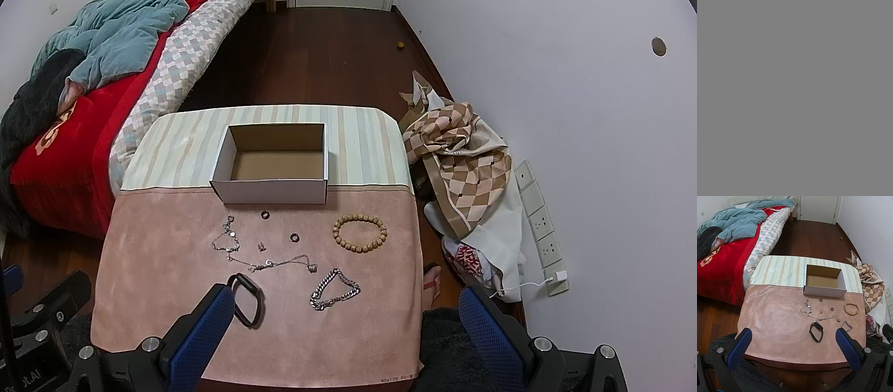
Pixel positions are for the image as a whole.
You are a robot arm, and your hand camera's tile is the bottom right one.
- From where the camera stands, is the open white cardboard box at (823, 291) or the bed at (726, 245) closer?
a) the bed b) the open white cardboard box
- b) the open white cardboard box
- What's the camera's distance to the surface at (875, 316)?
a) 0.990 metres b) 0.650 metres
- b) 0.650 metres
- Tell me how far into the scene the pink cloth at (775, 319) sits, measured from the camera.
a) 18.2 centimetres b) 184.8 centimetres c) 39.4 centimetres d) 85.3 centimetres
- c) 39.4 centimetres
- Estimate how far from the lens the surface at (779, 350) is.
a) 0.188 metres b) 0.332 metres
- b) 0.332 metres
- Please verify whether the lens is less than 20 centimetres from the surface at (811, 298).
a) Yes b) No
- b) No
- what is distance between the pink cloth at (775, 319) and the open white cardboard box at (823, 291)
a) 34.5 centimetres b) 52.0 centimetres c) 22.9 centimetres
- c) 22.9 centimetres
